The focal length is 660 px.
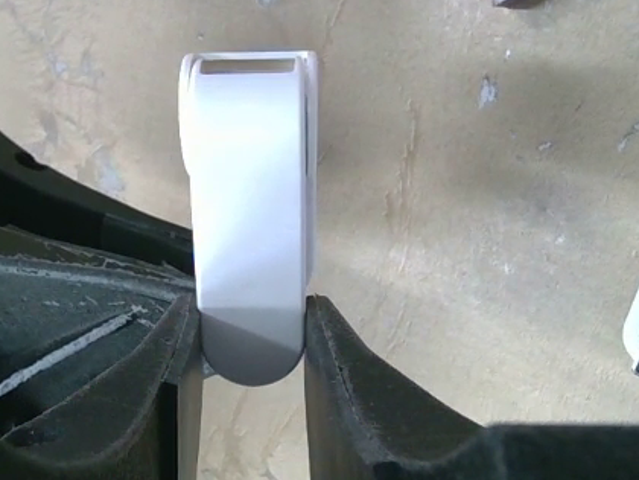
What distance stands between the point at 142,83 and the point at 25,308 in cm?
16.0

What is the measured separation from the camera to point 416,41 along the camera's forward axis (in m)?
0.208

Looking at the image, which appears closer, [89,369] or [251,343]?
[251,343]

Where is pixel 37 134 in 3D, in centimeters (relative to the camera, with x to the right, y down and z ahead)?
(-15.3, -5.7, 34.5)

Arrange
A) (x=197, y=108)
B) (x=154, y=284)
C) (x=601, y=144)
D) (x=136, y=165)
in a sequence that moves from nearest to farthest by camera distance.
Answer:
(x=197, y=108) → (x=154, y=284) → (x=601, y=144) → (x=136, y=165)

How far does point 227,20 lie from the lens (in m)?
0.249

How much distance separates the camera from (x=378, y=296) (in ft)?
0.795

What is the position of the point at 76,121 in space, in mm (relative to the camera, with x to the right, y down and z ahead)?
(-122, -59, 322)

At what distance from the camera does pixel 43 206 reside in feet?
0.559

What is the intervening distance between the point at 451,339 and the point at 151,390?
15.7 cm

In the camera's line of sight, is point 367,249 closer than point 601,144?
No

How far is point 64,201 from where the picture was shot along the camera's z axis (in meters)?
0.171

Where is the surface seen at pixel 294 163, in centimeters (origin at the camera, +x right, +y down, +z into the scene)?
(-0.5, -1.4, 12.1)

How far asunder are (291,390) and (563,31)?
0.173m

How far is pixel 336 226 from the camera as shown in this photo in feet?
0.802

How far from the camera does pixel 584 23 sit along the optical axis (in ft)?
0.590

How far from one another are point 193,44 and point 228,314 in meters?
0.162

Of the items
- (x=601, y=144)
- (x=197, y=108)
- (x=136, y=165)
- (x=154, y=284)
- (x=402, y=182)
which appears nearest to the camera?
(x=197, y=108)

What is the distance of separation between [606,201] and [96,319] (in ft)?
0.458

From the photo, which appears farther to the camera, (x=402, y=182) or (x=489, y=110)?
(x=402, y=182)

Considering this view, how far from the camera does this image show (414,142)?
0.218m

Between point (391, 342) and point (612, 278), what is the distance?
80 mm

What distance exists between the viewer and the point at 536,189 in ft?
0.654
